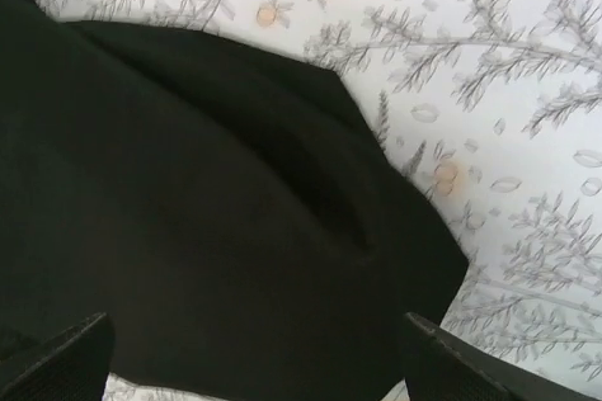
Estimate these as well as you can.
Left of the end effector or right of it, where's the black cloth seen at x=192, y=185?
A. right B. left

B.

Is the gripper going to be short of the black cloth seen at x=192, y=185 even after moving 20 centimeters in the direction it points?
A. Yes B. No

B.

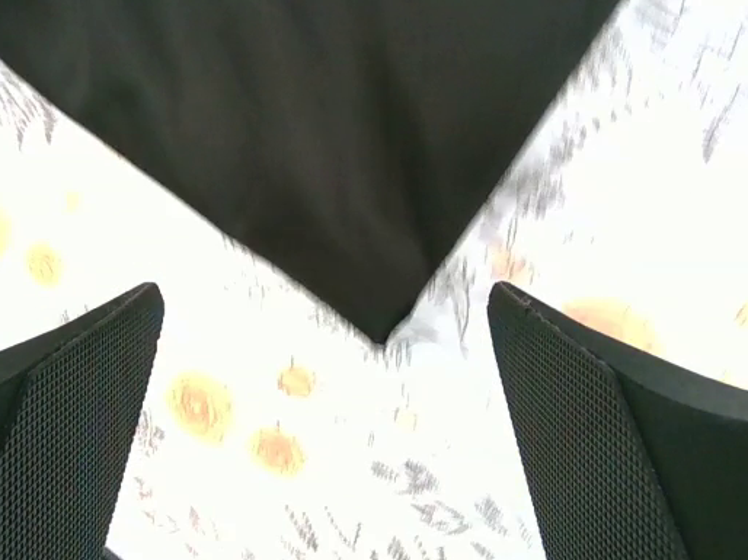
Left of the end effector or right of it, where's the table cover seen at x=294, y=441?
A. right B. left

B.

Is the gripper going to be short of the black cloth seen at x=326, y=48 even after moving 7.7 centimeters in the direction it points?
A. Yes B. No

A.

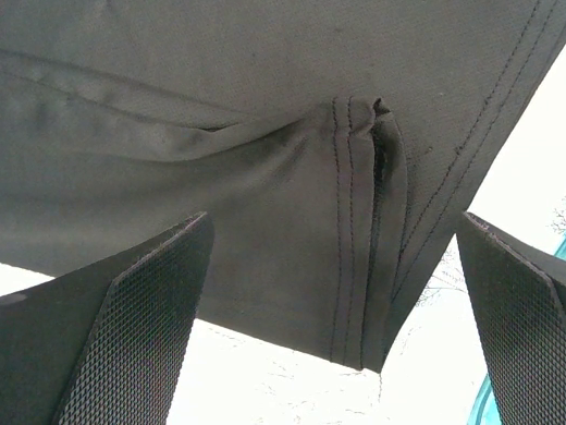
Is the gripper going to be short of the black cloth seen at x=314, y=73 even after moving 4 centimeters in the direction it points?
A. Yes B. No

A.

